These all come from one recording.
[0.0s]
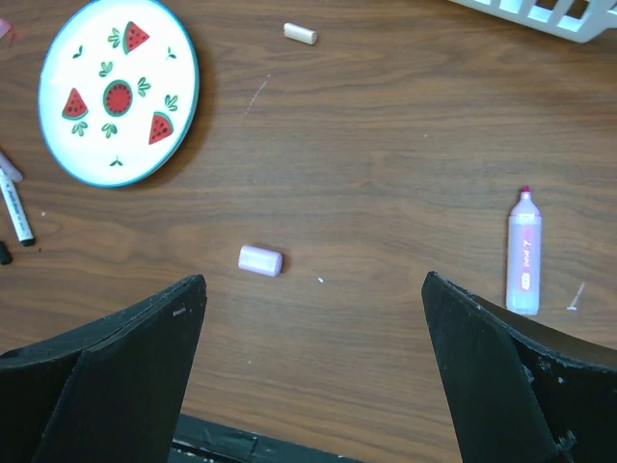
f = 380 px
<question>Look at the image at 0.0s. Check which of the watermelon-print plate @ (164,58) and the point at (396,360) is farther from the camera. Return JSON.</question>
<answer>{"estimate": "watermelon-print plate @ (164,58)"}</answer>
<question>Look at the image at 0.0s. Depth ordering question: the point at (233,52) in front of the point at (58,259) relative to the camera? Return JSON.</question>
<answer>{"estimate": true}</answer>
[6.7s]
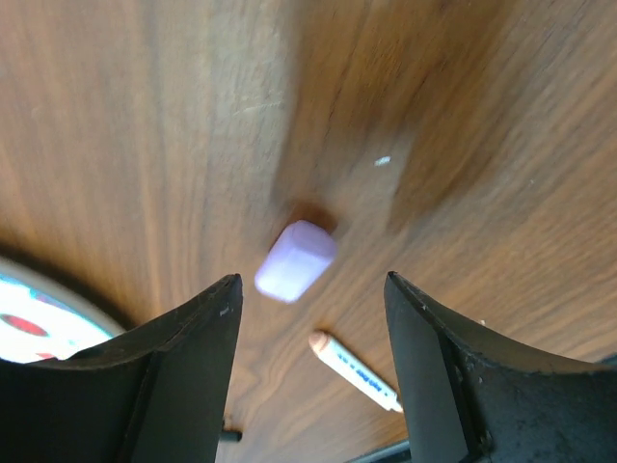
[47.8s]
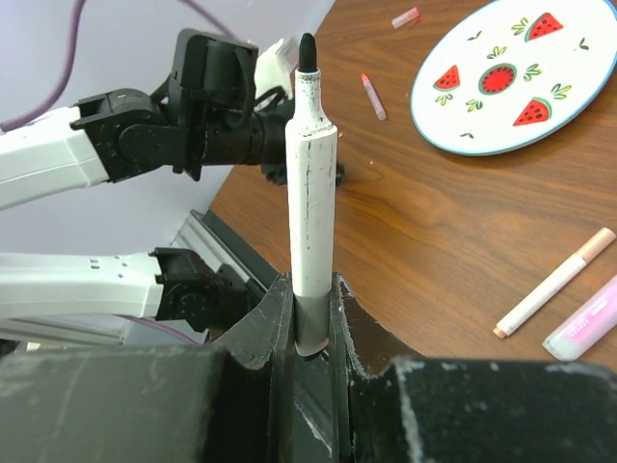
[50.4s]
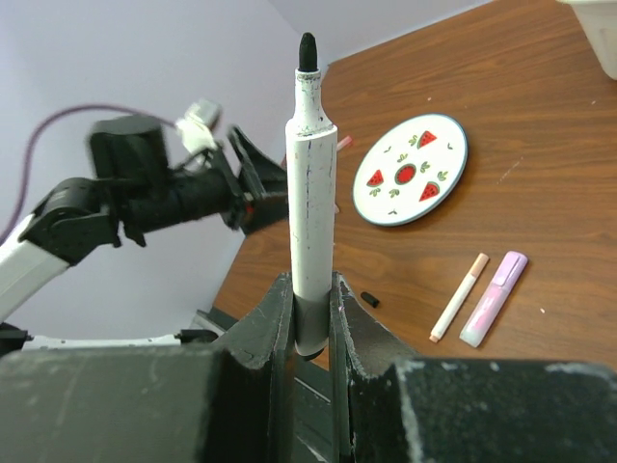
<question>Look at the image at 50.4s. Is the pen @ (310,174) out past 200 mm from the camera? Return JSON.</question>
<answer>{"estimate": false}</answer>
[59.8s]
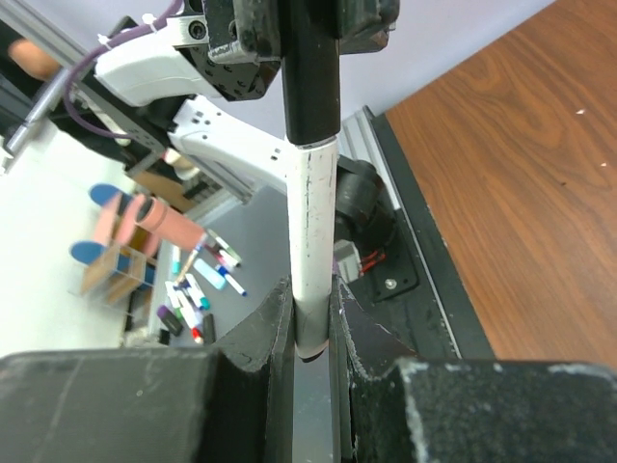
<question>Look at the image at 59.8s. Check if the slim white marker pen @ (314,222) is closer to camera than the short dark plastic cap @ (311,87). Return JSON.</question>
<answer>{"estimate": false}</answer>
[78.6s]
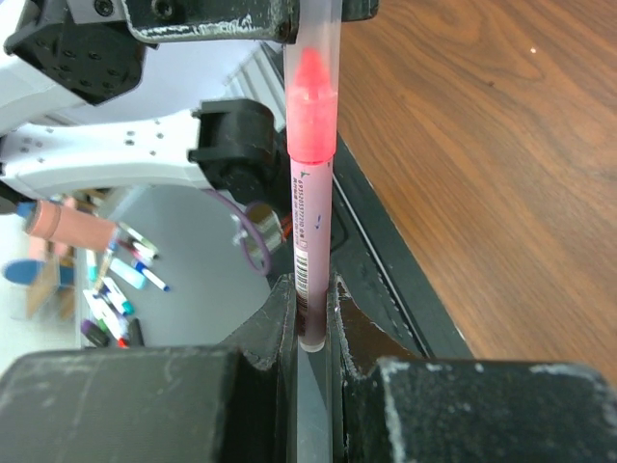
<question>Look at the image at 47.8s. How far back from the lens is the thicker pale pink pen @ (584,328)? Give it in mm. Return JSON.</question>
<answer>{"estimate_mm": 282}</answer>
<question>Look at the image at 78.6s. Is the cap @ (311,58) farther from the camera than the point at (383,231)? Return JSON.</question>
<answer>{"estimate": false}</answer>
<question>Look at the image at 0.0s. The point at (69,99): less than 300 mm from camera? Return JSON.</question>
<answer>{"estimate": false}</answer>
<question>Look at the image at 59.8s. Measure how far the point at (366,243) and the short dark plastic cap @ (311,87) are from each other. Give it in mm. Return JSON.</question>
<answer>{"estimate_mm": 435}</answer>
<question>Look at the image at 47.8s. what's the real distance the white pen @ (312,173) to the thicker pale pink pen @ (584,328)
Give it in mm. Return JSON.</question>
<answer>{"estimate_mm": 289}</answer>
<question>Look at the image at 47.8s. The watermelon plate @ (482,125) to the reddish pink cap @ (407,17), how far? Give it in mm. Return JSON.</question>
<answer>{"estimate_mm": 250}</answer>
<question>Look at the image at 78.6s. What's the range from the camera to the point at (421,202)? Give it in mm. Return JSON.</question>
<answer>{"estimate_mm": 371}</answer>
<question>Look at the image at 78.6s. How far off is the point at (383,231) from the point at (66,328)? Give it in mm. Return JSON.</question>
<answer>{"estimate_mm": 2399}</answer>
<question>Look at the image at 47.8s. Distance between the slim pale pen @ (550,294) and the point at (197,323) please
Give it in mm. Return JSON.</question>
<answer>{"estimate_mm": 370}</answer>
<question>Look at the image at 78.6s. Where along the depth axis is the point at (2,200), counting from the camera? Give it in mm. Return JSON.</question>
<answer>{"estimate_mm": 363}</answer>
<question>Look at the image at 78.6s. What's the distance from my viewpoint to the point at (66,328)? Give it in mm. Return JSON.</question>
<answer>{"estimate_mm": 2172}</answer>
